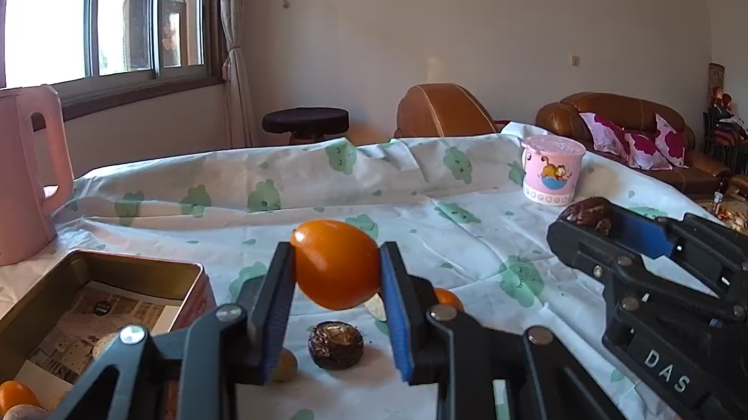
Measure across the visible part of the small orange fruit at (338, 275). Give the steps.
Physical size: about 3.4 cm
Edge pixels: (330, 220), (344, 309)
Apparent size = sqrt((344 - 330)^2 + (309 - 220)^2) = 90 px
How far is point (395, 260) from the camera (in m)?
0.104
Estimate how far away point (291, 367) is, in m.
0.173
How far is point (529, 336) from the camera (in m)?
0.063
